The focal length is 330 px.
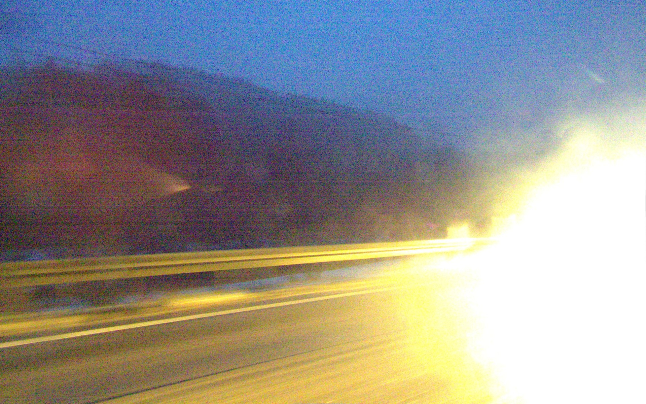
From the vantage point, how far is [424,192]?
181 feet

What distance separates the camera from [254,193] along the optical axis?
4027 centimetres

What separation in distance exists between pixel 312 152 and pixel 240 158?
8452 mm

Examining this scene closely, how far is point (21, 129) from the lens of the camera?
937 inches

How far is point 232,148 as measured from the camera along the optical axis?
3475 centimetres

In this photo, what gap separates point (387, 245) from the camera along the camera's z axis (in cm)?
705

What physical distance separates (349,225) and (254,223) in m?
13.8

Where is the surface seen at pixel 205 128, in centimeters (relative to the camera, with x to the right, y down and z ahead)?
(-1204, -725, 3307)

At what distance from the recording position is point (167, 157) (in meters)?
21.3

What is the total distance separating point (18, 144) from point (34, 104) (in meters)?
5.24

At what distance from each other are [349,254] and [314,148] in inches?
1327

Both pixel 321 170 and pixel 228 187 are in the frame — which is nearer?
pixel 228 187

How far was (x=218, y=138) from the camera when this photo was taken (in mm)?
38960

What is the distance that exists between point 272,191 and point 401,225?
992 inches

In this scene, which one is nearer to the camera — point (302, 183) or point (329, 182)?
point (302, 183)

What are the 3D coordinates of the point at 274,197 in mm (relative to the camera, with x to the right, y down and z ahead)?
(-5634, -763, 36808)

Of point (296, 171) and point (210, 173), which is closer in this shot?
point (210, 173)

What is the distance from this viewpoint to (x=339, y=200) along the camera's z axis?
4835 centimetres

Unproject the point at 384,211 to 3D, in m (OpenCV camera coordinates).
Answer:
(9.76, 1.16, 55.01)

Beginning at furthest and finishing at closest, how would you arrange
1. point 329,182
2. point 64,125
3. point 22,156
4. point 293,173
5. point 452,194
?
point 452,194, point 329,182, point 293,173, point 64,125, point 22,156

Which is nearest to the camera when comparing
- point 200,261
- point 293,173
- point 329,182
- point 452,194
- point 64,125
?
point 200,261

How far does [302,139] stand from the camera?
39.0 meters

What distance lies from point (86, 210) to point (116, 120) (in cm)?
628
